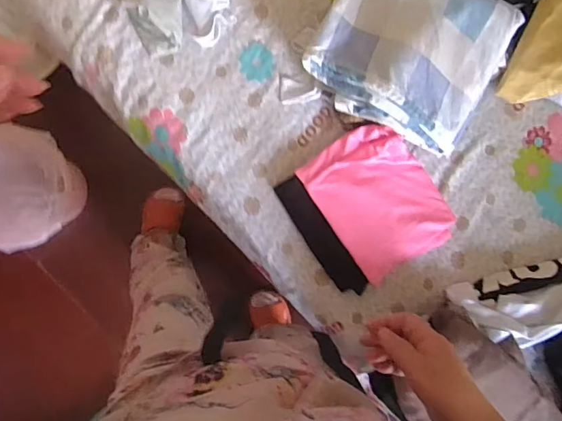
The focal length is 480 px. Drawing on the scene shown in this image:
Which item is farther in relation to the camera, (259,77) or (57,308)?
(57,308)

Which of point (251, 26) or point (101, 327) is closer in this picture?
point (251, 26)

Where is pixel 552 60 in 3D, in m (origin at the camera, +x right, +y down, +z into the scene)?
(0.480, -0.265, 0.842)

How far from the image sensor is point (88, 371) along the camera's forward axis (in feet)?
4.353

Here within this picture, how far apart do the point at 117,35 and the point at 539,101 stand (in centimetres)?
78.7

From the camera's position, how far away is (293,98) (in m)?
0.864

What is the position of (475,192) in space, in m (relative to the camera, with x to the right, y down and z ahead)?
(0.373, -0.034, 0.912)

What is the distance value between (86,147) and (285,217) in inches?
26.11

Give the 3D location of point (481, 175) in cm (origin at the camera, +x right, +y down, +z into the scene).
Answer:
(38.5, -6.8, 91.2)

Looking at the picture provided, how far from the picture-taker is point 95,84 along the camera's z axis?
0.864 meters

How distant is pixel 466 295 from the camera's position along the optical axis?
0.882 meters

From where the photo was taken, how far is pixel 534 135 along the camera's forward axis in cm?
91.7

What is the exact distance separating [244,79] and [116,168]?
58.4cm

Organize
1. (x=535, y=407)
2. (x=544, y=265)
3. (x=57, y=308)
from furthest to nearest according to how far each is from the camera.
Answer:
(x=57, y=308) → (x=544, y=265) → (x=535, y=407)

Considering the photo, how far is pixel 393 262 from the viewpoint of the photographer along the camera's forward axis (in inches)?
34.12

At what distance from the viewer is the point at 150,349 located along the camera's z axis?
26.03 inches

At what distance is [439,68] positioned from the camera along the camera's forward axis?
80.9 cm

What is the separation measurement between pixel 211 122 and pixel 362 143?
269 mm

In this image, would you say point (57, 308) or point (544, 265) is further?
point (57, 308)

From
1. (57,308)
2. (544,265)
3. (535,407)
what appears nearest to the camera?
(535,407)

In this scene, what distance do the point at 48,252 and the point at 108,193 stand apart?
22.3 centimetres

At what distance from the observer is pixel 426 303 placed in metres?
0.885

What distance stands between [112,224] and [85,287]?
0.610ft
